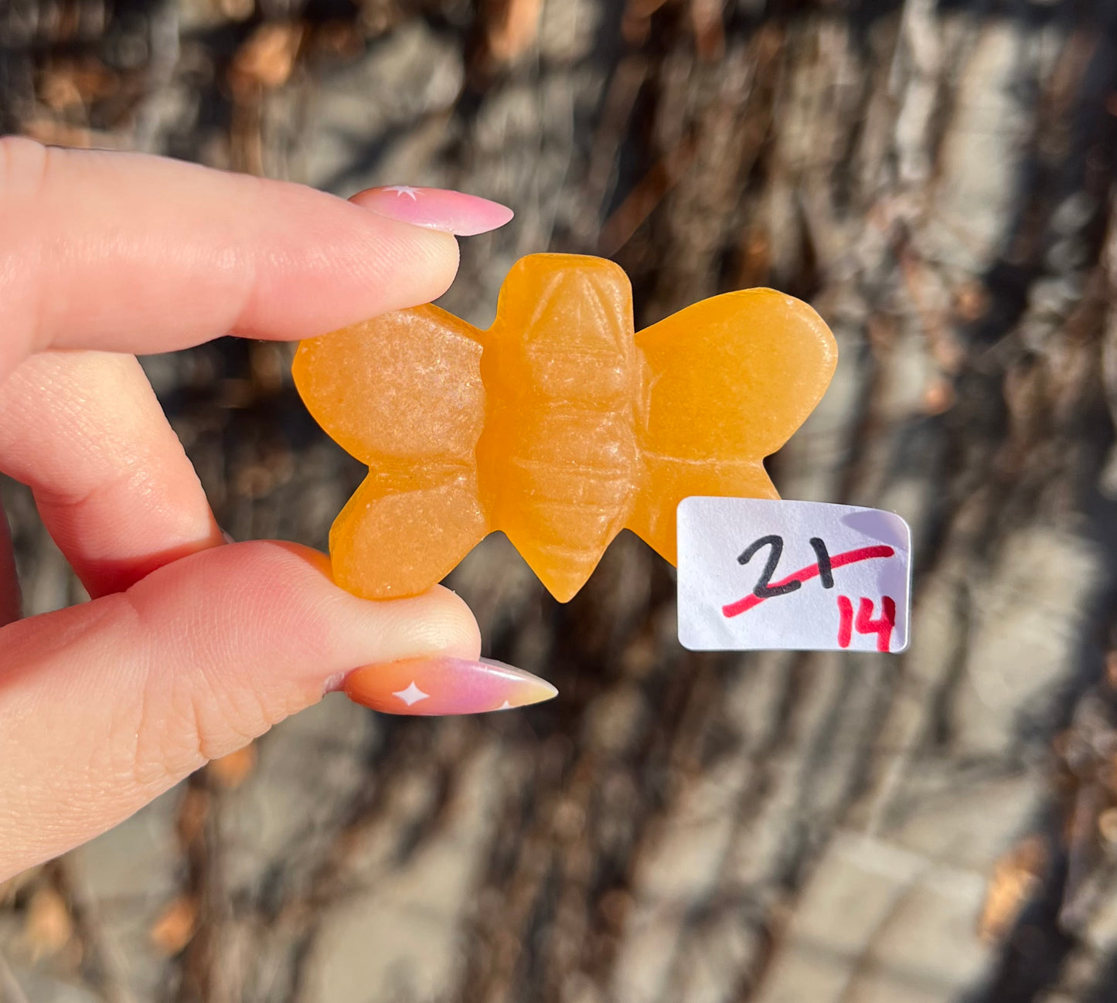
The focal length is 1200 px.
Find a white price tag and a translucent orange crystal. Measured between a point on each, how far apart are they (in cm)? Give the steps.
White price tag: at (792, 576), depth ≈ 11.6 cm
Translucent orange crystal: at (553, 420), depth ≈ 11.3 cm
Offset across the image ≈ 2.7 cm
Depth offset = 11.6 − 11.3 = 0.3 cm
Straight-line distance = √(offset across the image² + depth offset²) = √(2.7² + 0.3²) = 2.7 cm
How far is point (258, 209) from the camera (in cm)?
11.3
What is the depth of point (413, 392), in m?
0.115
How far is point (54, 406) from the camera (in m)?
0.125
